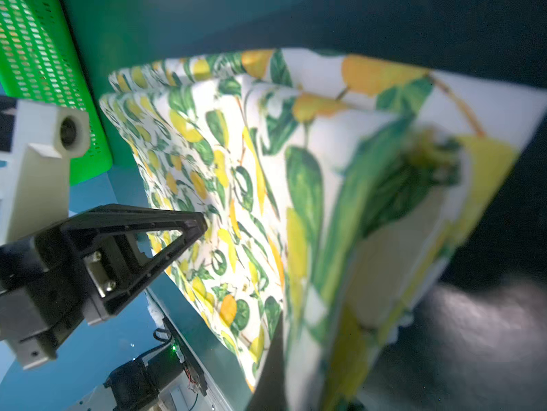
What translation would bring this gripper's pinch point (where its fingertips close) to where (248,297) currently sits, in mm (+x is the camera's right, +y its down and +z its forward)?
(-25, 18, 78)

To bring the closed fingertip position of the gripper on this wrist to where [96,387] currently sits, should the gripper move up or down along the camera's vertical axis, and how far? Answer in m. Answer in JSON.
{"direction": "down", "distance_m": 0.278}

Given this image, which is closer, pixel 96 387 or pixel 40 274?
pixel 40 274

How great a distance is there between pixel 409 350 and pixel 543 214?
0.074 meters

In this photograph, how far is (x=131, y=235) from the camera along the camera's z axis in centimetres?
17.8

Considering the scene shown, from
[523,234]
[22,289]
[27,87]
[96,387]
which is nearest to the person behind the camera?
[523,234]

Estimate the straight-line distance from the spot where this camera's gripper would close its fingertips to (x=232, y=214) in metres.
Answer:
0.071

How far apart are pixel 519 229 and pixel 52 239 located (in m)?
0.210

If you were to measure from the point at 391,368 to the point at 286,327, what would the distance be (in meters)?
0.069

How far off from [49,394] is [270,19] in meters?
1.021

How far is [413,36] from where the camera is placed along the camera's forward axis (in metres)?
0.062

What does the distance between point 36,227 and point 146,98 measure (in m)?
0.103

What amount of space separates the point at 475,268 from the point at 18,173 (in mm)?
230

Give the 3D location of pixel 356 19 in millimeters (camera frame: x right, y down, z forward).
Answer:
(28, -59, 72)

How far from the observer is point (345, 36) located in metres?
0.076

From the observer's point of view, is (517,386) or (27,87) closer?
(517,386)

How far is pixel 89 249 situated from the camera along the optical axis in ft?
0.499

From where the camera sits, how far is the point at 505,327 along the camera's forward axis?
0.230ft

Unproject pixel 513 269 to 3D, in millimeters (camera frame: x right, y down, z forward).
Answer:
(71, 18, 64)

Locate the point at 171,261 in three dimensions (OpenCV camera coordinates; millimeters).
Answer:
(-72, 37, 173)

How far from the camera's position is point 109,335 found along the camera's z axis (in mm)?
779

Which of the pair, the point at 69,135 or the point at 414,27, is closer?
the point at 414,27

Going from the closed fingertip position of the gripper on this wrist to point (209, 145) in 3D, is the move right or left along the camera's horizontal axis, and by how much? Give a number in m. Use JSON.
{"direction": "left", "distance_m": 0.042}

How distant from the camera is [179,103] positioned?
0.411ft

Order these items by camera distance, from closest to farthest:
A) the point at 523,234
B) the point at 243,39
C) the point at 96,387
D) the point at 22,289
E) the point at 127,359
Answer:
the point at 523,234 < the point at 243,39 < the point at 22,289 < the point at 96,387 < the point at 127,359

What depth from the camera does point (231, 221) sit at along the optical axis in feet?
0.497

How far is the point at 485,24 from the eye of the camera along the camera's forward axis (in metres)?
0.050
